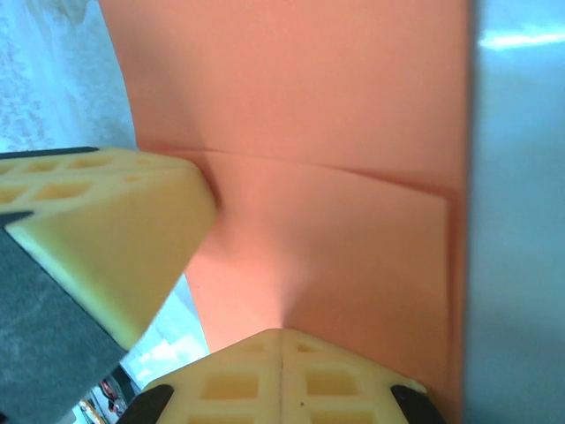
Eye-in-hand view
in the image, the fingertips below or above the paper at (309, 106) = below
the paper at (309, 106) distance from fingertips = 6.4cm
